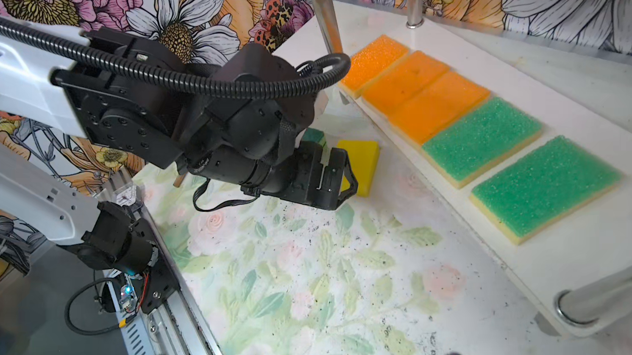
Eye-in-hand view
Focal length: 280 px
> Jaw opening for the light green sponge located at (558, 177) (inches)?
2.8 in, roughly.
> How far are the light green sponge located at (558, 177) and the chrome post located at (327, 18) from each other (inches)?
Estimated: 14.8 in.
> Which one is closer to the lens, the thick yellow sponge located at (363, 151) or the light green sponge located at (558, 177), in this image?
The light green sponge.
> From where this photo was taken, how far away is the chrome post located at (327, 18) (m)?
Its depth is about 0.452 m.
